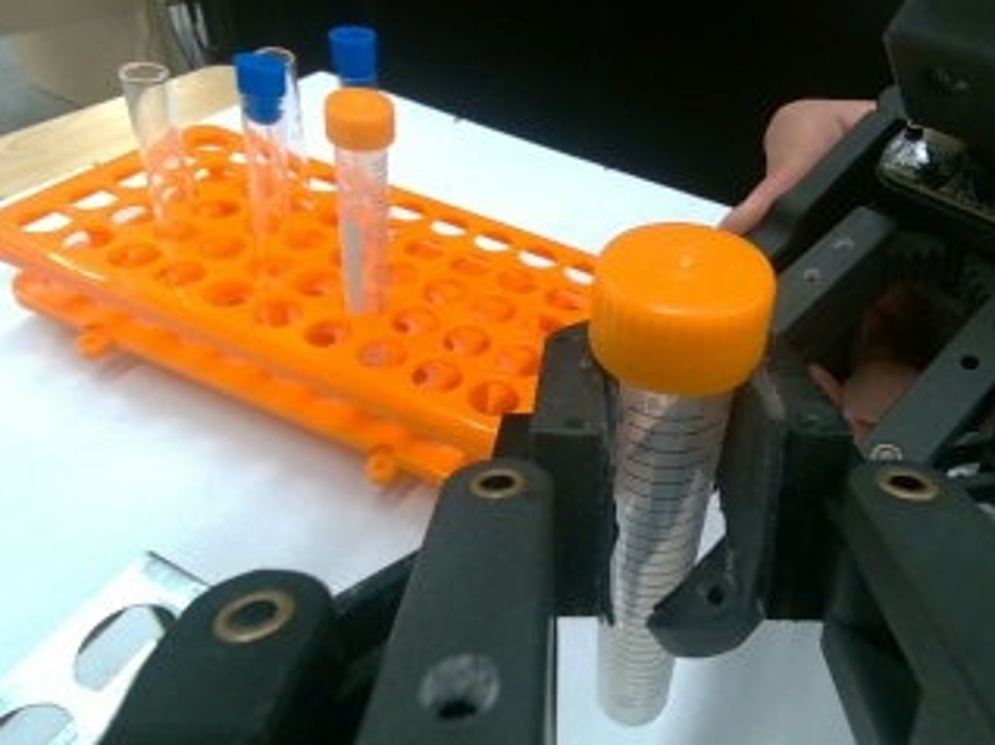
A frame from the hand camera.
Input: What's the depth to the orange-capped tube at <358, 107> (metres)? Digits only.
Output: 0.205
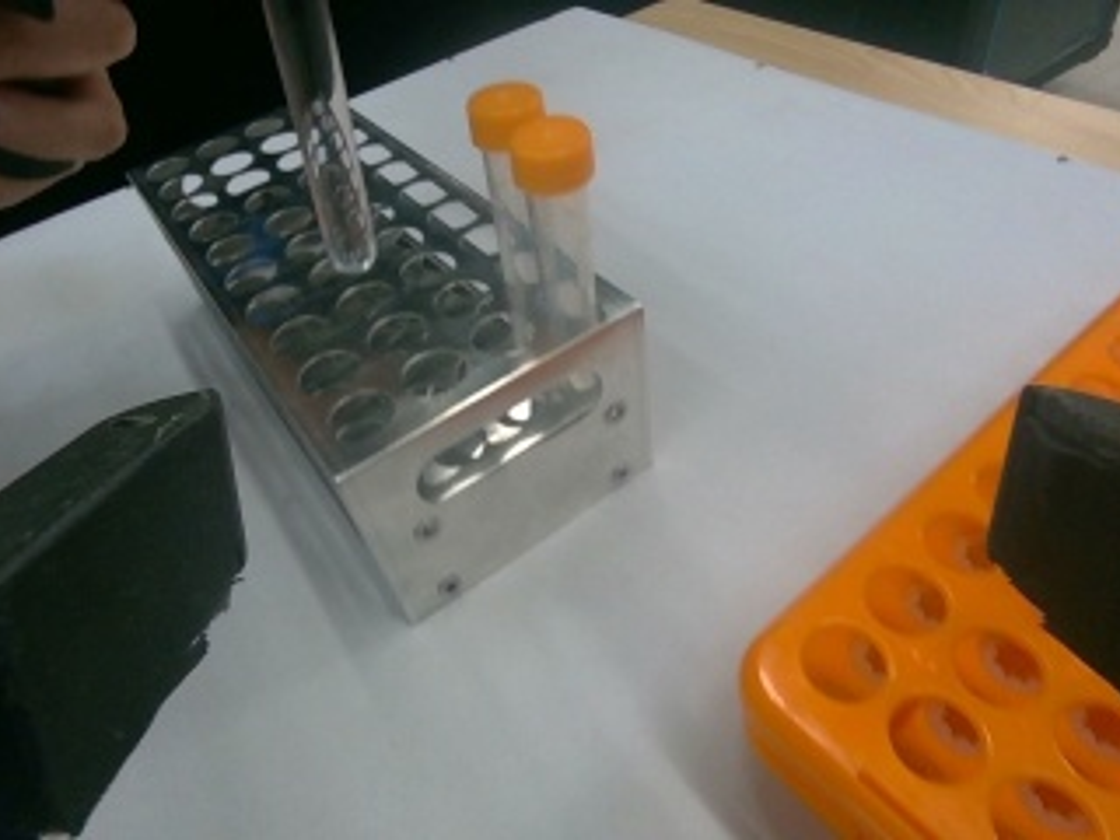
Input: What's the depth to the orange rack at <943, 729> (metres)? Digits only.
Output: 0.156
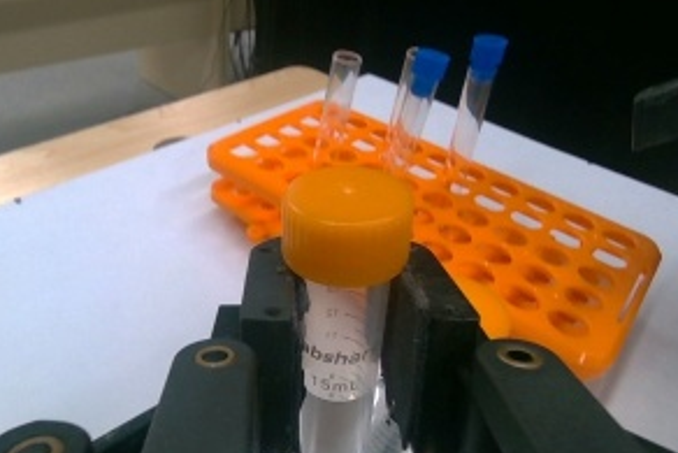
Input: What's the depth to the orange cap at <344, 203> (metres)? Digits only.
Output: 0.086
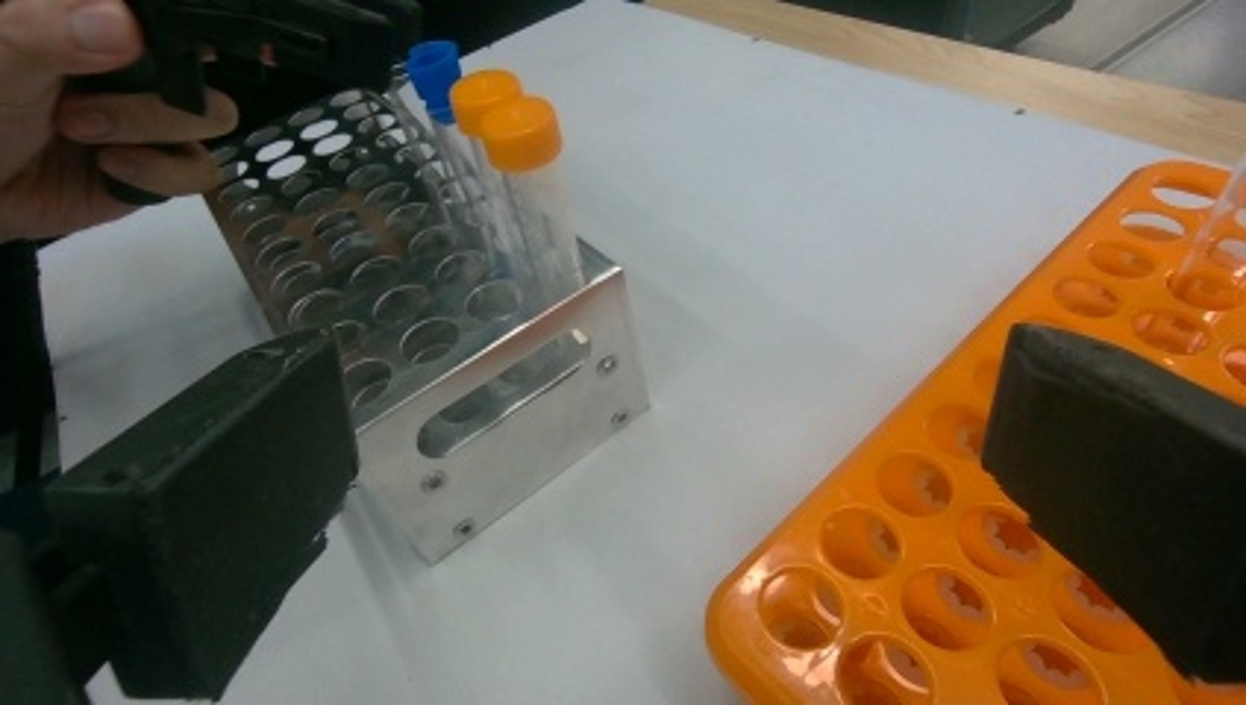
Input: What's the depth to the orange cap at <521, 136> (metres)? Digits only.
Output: 0.164
